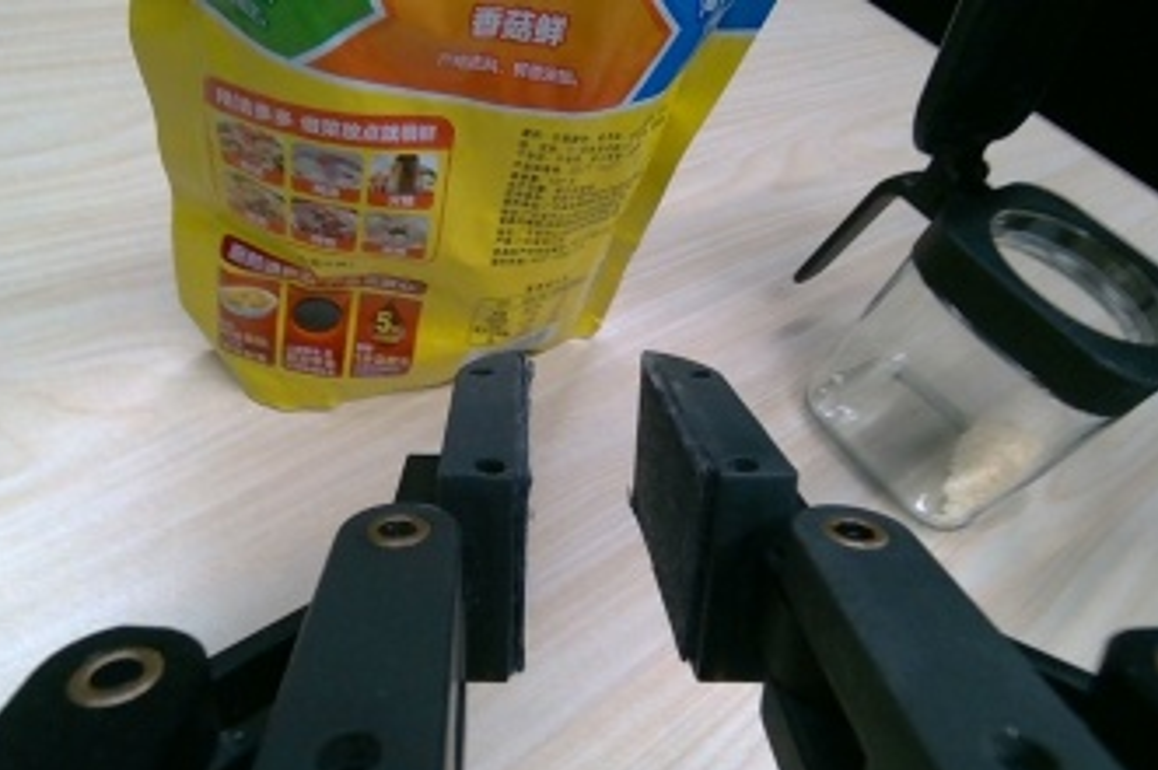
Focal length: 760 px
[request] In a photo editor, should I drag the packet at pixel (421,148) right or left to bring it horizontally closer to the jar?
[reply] Right.
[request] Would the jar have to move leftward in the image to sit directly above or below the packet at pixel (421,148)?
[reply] Yes.
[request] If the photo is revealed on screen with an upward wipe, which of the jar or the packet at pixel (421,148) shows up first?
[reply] The jar.
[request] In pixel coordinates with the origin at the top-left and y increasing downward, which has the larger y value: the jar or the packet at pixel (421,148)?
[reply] The jar.
